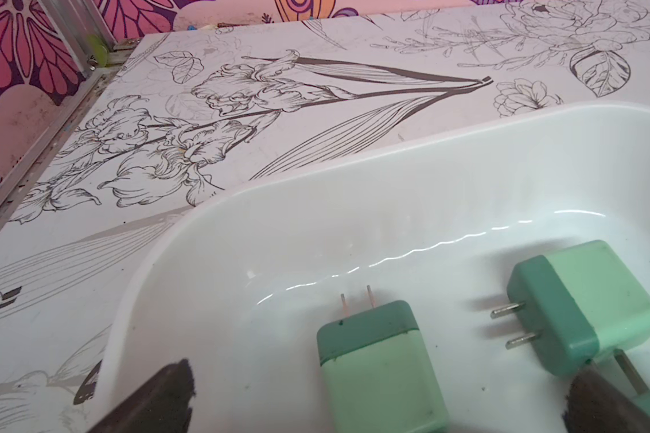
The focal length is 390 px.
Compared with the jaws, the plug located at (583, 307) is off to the right.
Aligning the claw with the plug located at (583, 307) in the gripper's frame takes 82 millimetres right and 29 millimetres down.
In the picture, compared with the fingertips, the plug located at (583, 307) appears higher.
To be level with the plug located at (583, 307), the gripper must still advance 54 millimetres.
